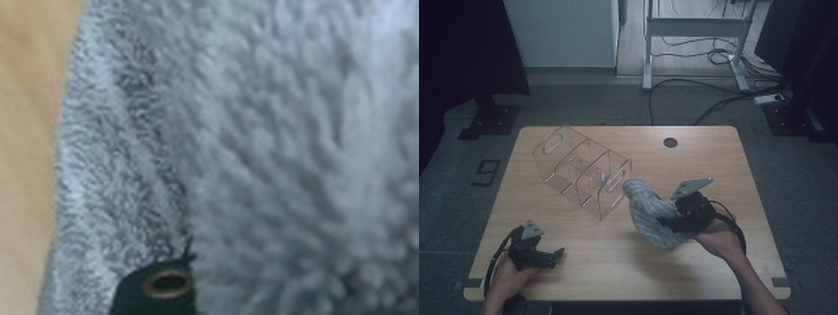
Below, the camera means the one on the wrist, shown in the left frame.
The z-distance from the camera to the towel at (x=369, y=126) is 6.4 centimeters.
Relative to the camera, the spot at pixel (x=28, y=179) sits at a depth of 27.6 centimeters.
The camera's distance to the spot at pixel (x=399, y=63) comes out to 6.4 centimeters.
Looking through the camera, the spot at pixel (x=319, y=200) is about 6.4 centimeters away.
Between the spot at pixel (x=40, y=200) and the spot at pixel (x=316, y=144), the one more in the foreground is the spot at pixel (x=316, y=144).
